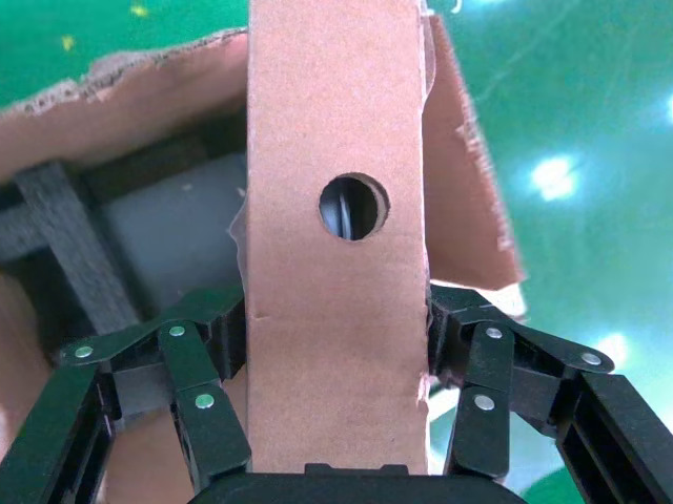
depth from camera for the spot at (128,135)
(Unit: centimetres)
around 42.0 cm
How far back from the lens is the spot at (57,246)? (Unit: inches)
around 15.3 in
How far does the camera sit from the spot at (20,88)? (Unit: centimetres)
around 45.0 cm
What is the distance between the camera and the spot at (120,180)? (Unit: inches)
around 19.6 in
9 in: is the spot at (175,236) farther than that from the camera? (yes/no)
yes
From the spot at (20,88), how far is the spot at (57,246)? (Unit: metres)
around 0.192 m
